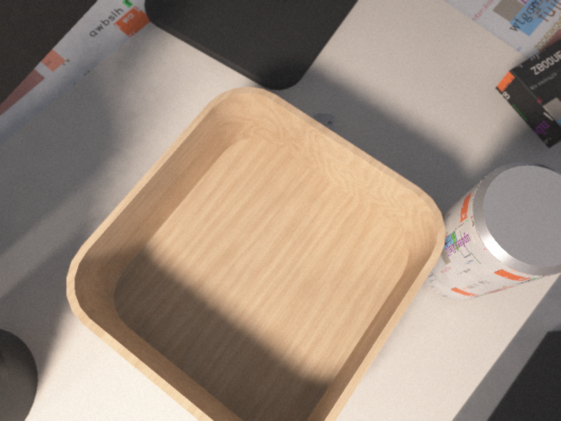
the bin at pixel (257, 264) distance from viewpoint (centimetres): 36.5
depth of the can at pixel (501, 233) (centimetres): 25.0
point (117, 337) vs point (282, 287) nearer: point (117, 337)
